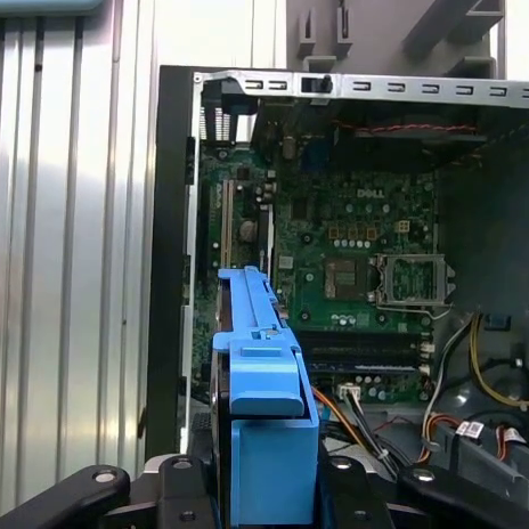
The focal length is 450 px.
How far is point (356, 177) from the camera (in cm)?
43.9
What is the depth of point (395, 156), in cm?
34.8
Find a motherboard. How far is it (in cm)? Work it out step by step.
Pixel: (342, 235)
Endpoints: (317, 382), (325, 143)
Apparent size = √((325 - 317)² + (382 - 143)²) = 239 px
Real size ≈ 22.2 cm
Depth = focal length × real size / apparent size = 450 × 22.2 / 239 = 41.8 cm
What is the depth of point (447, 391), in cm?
43.8
